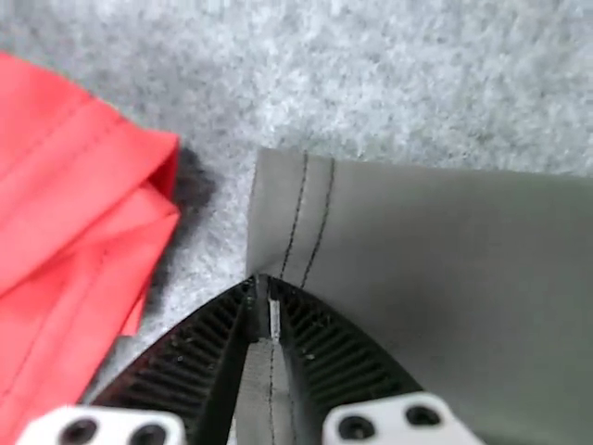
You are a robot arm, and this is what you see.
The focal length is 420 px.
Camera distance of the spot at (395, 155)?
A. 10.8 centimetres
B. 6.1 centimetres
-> A.
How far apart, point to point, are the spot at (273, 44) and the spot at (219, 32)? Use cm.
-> 1.3 centimetres
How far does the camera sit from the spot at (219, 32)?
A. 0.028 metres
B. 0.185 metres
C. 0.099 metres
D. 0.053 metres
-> C.
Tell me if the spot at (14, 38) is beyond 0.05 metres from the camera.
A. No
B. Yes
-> B.
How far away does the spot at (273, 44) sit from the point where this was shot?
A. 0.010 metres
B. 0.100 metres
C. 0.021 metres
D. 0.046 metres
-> B.
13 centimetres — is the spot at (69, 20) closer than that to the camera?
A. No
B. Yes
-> B.
